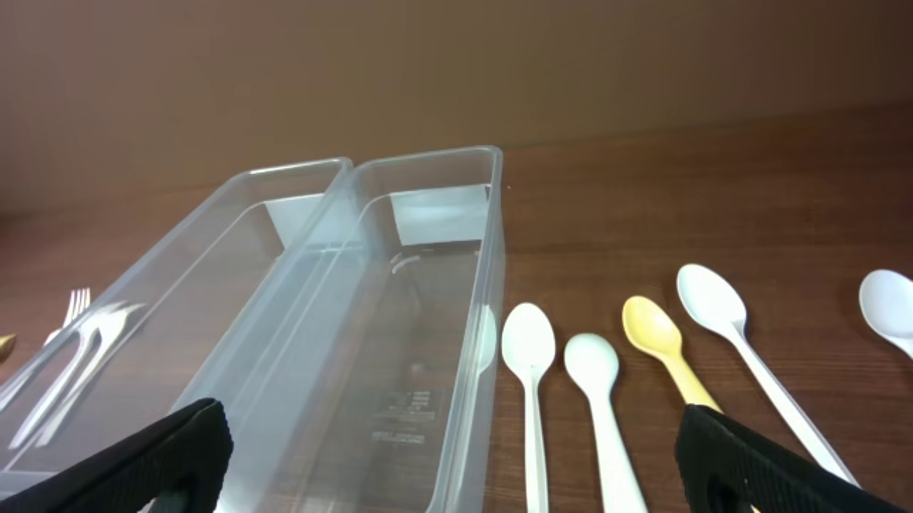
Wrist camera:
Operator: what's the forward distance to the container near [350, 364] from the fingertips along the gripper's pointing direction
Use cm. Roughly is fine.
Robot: 21
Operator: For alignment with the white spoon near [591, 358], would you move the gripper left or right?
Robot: right
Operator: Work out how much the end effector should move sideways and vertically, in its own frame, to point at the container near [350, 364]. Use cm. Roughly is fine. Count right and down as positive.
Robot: -8, 15
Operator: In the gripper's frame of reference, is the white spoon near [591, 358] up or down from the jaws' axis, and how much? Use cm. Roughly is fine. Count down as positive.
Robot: 12
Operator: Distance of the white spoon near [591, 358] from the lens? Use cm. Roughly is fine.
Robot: 31
